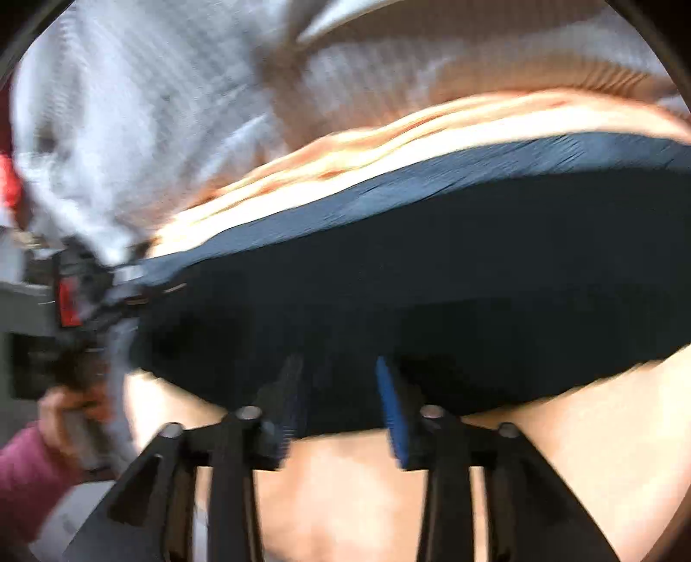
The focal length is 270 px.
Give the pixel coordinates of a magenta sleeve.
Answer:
(26, 467)

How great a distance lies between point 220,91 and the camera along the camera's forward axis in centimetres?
18.4

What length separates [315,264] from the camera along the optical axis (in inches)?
8.07

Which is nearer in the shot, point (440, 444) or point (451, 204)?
point (440, 444)

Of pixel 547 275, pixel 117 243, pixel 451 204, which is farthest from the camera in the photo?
pixel 117 243

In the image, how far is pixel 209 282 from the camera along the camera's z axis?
27.0 cm

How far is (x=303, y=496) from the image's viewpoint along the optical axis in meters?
0.163

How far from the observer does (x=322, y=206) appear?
22.3cm

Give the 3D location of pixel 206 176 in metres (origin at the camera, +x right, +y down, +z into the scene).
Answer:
(-0.165, -0.147, 0.279)

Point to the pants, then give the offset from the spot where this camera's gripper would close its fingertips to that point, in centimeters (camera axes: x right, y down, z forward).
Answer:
(432, 281), offset (5.8, -4.5, 3.2)

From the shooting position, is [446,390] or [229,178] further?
[229,178]

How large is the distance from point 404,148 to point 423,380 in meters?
0.184

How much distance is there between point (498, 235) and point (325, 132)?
0.644 ft

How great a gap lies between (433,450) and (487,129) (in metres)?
0.221

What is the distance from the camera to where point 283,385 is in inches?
3.85

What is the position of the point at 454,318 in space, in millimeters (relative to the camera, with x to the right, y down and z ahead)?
(68, 14, 148)

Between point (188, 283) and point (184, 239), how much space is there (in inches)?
4.29

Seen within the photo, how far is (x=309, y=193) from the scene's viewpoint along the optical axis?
0.820ft

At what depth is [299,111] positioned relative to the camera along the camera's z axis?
212 mm
